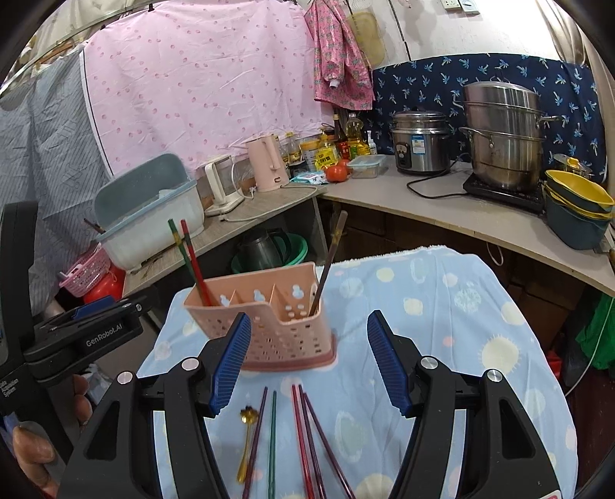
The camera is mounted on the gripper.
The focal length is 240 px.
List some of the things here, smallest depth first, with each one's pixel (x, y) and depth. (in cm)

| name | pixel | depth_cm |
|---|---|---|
| chopstick | [336, 236] | 27.8 |
| pink plastic basket | [276, 302] | 32.0 |
| chopstick | [204, 297] | 33.6 |
| silver rice cooker | [421, 138] | 74.2 |
| white plastic storage box | [134, 210] | 75.3 |
| clear plastic food container | [368, 166] | 89.7 |
| pink electric kettle | [268, 164] | 94.6 |
| red tomato | [338, 172] | 95.2 |

